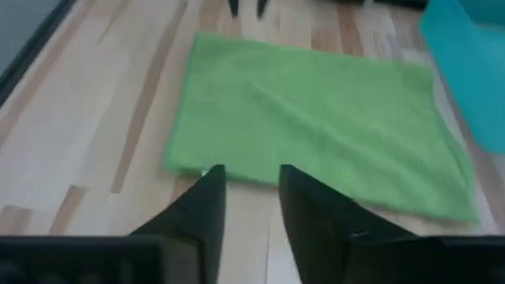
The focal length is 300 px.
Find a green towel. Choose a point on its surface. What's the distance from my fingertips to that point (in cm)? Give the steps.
Where the fingertips would meet: pixel (250, 174), depth ≈ 10.9 cm
Green towel: pixel (329, 113), depth ≈ 33.1 cm
Forward = object depth - fingertip depth = 33.1 - 10.9 = 22.2 cm
Right of the fingertips ≈ 11.0 cm
Down from the fingertips ≈ -3.1 cm
Total distance = sqrt(forward^2 + right^2 + down^2) = sqrt(22.2^2 + 11.0^2 + (-3.1)^2) = 25.0 cm
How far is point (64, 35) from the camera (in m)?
0.358
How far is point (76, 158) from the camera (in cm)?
27.1
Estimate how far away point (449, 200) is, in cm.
28.8
